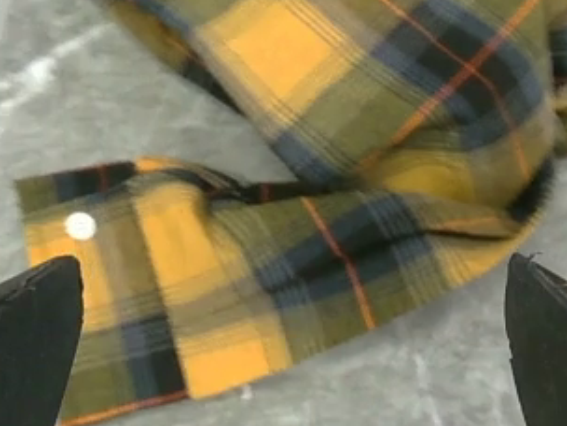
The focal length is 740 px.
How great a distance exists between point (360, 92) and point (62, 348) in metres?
0.207

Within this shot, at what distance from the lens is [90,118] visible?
367 mm

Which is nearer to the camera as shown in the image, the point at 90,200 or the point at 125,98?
the point at 90,200

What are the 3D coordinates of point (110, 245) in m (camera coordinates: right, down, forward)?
(-0.079, 0.015, 0.342)

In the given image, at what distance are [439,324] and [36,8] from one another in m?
0.263

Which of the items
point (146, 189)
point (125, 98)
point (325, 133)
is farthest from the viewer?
point (125, 98)

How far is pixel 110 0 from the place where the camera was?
0.356m

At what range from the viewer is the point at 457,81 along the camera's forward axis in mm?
319

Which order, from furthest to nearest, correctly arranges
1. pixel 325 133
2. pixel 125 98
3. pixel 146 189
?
pixel 125 98, pixel 146 189, pixel 325 133

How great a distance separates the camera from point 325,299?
0.333 meters

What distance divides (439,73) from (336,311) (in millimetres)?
115

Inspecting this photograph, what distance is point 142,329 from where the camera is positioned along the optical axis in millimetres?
336

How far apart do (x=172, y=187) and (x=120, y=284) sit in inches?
1.98

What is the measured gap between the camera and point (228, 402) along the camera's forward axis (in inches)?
13.86

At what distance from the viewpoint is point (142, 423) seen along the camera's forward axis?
1.120 ft

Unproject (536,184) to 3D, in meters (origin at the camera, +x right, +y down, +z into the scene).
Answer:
(0.123, -0.014, 0.351)

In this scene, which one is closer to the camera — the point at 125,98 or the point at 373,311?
the point at 373,311

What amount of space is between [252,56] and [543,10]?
0.467 ft

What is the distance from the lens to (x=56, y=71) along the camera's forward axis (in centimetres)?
36.8

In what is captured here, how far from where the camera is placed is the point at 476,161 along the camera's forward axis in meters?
0.334

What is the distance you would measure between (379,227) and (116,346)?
0.425ft

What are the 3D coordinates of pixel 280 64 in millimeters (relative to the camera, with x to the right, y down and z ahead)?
(-1, -66, 324)
